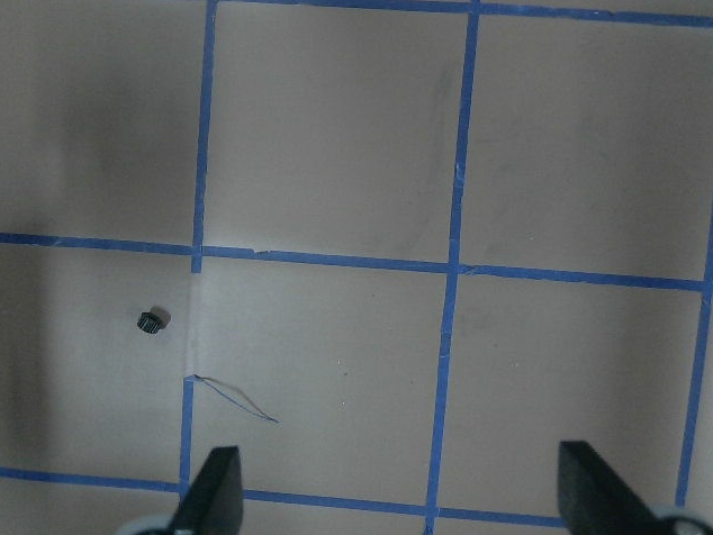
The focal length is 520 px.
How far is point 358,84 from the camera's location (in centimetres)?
48.4

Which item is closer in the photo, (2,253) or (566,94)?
(566,94)

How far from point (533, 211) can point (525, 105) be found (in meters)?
0.10

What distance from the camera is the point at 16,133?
503 mm

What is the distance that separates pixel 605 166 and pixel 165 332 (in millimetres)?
444

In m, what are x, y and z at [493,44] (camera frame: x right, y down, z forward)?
(0.124, -0.203, 0.476)

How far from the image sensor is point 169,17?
1.598 feet

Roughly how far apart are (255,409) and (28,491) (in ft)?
0.83

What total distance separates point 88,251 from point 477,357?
39.0 cm

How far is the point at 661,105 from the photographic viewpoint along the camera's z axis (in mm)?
473

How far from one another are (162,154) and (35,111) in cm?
13.1

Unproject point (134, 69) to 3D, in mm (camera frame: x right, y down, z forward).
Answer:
(-209, -187, 492)

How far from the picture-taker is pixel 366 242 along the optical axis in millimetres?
495

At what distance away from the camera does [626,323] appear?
1.606 ft

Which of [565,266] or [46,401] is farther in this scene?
[46,401]

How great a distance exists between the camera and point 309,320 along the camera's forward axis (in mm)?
504

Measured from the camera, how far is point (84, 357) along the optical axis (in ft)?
1.70

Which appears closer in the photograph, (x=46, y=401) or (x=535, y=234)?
(x=535, y=234)

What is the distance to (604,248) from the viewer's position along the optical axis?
0.48 m

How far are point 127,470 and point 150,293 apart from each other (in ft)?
0.59

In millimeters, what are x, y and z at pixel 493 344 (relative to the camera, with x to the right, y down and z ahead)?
(130, 73, 497)
